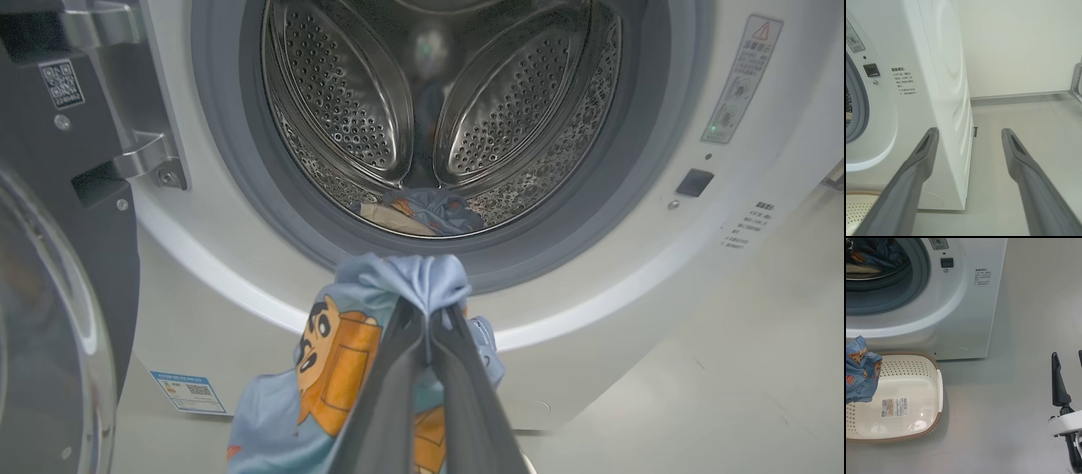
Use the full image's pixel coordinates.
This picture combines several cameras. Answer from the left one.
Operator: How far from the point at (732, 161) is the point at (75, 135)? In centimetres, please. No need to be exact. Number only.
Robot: 43
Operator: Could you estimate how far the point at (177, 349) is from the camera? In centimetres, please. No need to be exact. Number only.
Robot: 34
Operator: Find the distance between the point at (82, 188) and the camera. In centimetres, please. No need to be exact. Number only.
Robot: 18
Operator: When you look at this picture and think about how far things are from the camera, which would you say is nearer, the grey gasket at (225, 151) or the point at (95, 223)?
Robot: point at (95, 223)
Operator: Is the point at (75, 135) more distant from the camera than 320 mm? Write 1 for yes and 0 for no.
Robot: 0
